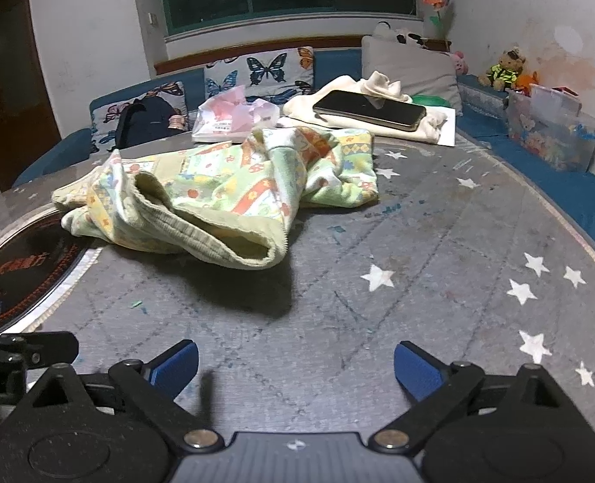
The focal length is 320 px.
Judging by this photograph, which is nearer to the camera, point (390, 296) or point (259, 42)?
point (390, 296)

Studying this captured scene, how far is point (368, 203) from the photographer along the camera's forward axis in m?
0.279

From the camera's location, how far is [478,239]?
0.225 m

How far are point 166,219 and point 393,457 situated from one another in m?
0.147

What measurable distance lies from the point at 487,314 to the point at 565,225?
167 mm

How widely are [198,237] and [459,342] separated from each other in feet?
0.491

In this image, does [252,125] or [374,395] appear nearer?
[374,395]

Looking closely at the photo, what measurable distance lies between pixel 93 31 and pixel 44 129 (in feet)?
2.673

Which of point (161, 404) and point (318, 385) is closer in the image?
point (161, 404)

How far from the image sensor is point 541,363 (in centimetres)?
13.3

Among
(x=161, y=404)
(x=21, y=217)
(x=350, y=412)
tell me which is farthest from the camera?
(x=21, y=217)

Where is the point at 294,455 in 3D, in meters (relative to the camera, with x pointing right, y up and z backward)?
(-0.001, -0.039, -0.050)

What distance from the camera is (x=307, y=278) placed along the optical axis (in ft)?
0.687

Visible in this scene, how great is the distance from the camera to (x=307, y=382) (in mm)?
149

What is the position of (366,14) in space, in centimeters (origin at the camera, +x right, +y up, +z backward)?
(53.6, 180.7, -205.8)

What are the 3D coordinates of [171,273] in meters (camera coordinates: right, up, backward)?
(-0.094, -0.023, -0.228)

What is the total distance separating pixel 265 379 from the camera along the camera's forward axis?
152 millimetres

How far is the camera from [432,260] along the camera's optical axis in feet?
0.696

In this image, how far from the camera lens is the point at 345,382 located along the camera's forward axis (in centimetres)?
14.6

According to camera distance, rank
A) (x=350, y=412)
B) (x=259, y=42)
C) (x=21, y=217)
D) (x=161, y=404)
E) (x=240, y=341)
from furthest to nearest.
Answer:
(x=259, y=42) → (x=21, y=217) → (x=240, y=341) → (x=350, y=412) → (x=161, y=404)

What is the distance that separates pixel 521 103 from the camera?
106.6 centimetres

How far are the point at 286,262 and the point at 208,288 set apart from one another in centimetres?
5.6
